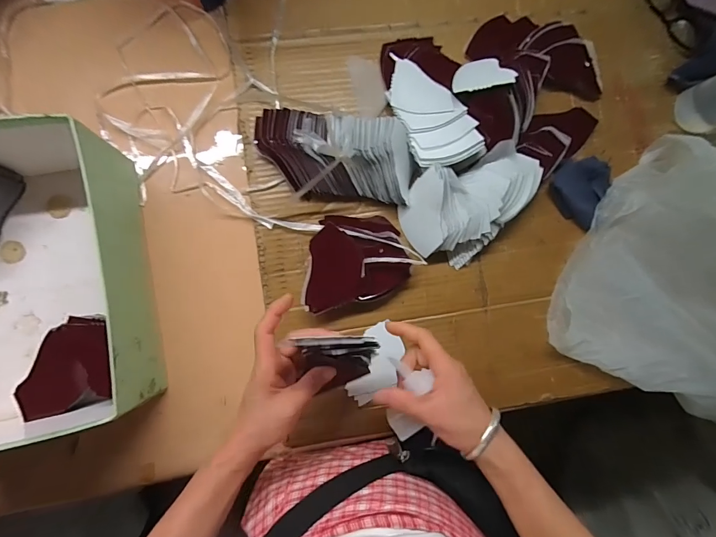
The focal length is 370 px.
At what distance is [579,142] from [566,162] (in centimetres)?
4.1

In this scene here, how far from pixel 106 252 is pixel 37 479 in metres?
0.316

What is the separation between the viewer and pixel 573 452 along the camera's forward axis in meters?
1.164

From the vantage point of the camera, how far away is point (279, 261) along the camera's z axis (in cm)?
47.6

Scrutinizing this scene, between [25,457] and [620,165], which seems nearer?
[25,457]

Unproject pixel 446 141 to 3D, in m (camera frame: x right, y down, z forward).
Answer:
(0.109, -0.157, 0.452)

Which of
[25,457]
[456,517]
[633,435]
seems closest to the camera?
[456,517]

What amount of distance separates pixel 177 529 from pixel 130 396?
0.133 metres

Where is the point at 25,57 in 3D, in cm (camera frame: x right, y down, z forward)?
(-41.9, -26.5, 46.3)

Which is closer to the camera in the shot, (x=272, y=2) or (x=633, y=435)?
(x=272, y=2)

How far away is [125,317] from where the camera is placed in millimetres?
368

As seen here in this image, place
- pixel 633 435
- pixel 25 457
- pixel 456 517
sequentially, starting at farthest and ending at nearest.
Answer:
pixel 633 435
pixel 25 457
pixel 456 517

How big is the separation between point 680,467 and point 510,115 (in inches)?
46.65

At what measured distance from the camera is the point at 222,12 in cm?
49.0

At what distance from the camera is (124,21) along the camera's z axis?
47.2 cm

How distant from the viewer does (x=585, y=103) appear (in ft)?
1.723

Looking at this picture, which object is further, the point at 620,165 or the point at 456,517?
the point at 620,165

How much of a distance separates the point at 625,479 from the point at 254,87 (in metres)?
1.403

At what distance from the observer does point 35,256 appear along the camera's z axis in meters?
0.450

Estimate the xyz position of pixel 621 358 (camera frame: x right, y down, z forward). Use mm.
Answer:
(346, 119, 484)

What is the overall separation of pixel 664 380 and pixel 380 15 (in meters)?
0.621

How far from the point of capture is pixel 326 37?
19.71 inches

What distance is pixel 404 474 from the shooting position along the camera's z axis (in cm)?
38.8
